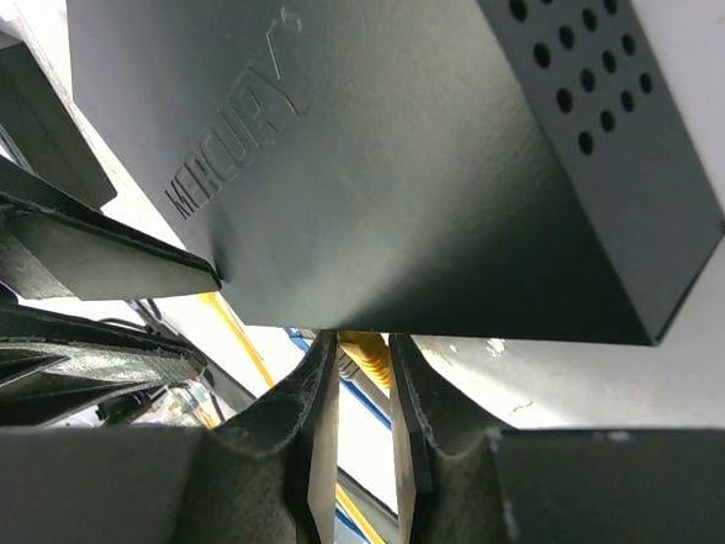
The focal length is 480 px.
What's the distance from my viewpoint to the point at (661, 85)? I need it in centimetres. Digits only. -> 5.7
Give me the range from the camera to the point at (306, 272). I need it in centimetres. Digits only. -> 11.3
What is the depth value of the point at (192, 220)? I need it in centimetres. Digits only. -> 14.9
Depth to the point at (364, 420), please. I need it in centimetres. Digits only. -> 24.8
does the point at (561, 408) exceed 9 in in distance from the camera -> No
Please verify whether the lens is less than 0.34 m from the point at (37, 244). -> Yes
